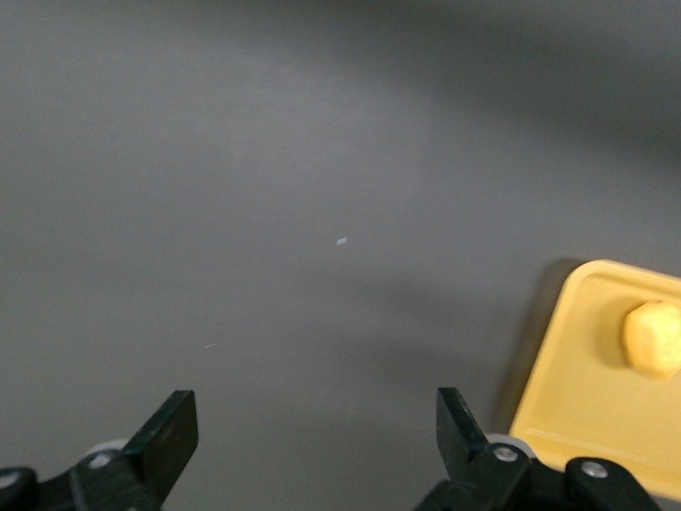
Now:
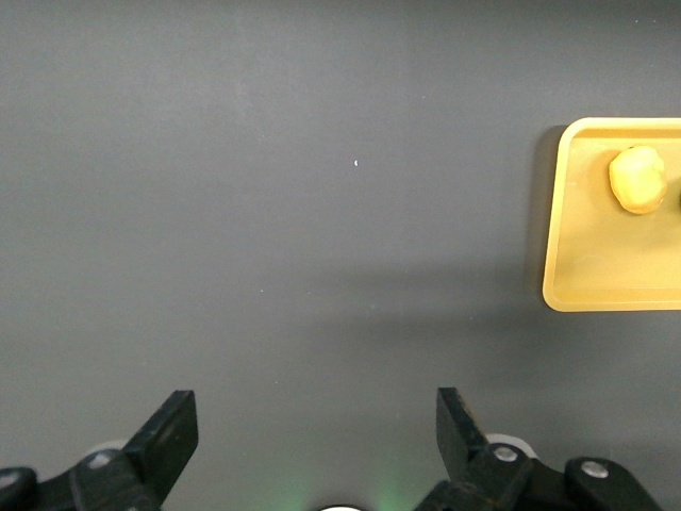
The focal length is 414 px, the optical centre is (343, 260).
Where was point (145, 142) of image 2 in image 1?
[127, 163]
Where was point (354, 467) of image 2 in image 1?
out of view
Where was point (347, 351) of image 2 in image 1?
[284, 434]
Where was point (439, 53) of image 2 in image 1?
[460, 149]
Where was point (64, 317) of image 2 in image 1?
[0, 318]
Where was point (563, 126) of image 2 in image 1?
[579, 260]
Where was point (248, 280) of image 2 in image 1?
[198, 331]
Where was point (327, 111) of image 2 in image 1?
[323, 179]
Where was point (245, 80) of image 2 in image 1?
[245, 126]
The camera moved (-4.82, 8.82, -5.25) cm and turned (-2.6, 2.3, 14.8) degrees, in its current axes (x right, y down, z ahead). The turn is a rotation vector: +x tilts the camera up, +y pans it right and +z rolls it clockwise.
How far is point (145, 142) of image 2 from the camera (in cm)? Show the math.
Same point in image 1: (127, 163)
Lens distortion: small
Without the rotation = (127, 163) rotated by (2.6, -2.3, -14.8) degrees = (83, 203)
Shift in x = 83 − 145 = -62 px
Pixels from centre = 83 − 343 = -260 px
Depth = (focal length × move right − pixels from centre × move ahead) ÷ shift = (414 × (-4.82) − (-260) × (-5.25)) ÷ (-62) = (-1995.48 − 1365) ÷ (-62) = -3360.48 ÷ (-62) = 54.2 cm
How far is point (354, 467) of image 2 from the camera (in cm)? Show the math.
Same point in image 1: out of view, so can't triangulate
Depth by eye ≈ 65.8 cm
